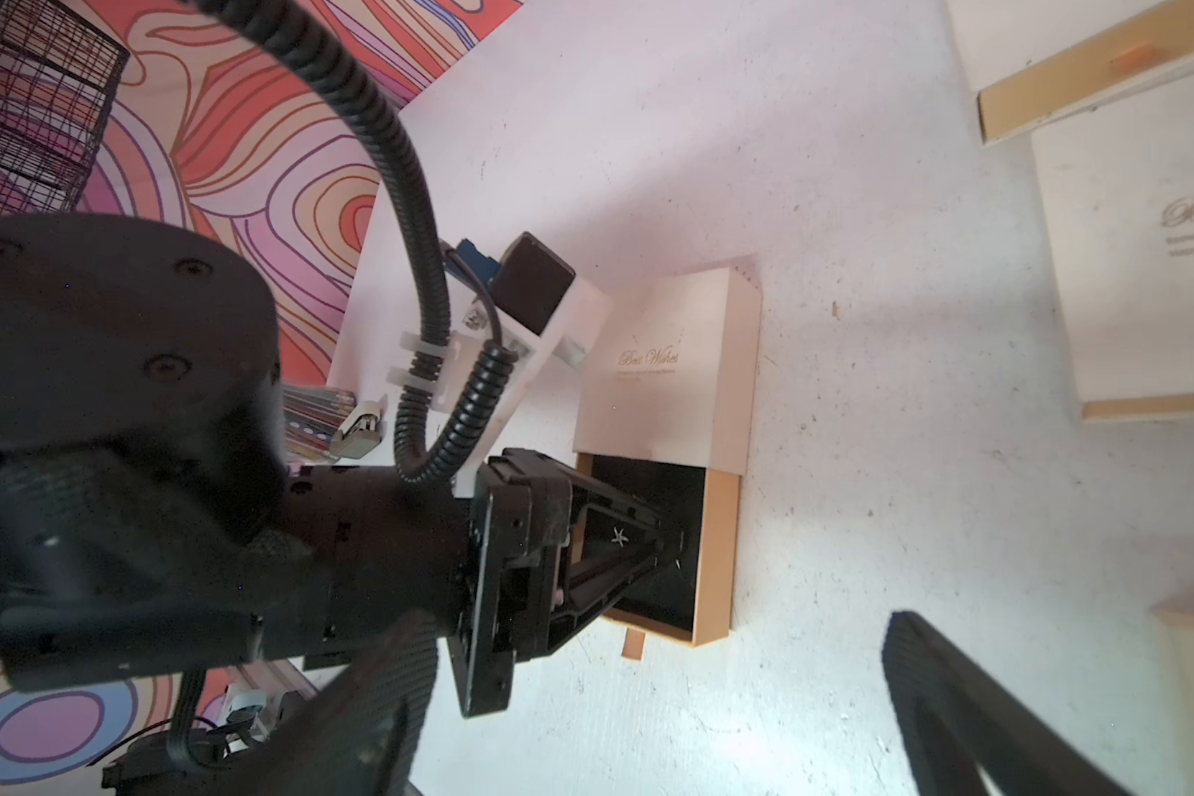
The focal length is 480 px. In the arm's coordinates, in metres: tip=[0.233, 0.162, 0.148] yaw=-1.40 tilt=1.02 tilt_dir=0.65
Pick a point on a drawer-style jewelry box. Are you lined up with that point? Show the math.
Drawer-style jewelry box: pixel (668, 373)
Going straight down, the gripper lands at: (868, 610)
Error right in the image ≈ -0.075 m
Error up in the image ≈ 0.104 m
Image right, in the arm's axes = (cos(yaw), sin(yaw)) = (cos(-1.40), sin(-1.40)) = (0.170, -0.985)
Image up, in the arm's axes = (-sin(yaw), cos(yaw)) = (0.985, 0.170)
Move = error right · image right + error up · image up = -0.075 · (0.170, -0.985) + 0.104 · (0.985, 0.170) = (0.090, 0.092) m
Goal = tip + move = (0.233, 0.162) + (0.090, 0.092) = (0.323, 0.254) m
Length of the move = √(0.090² + 0.092²) = 0.129 m
Lined up (within 0.02 m)? 0.129 ≥ 0.02, so no
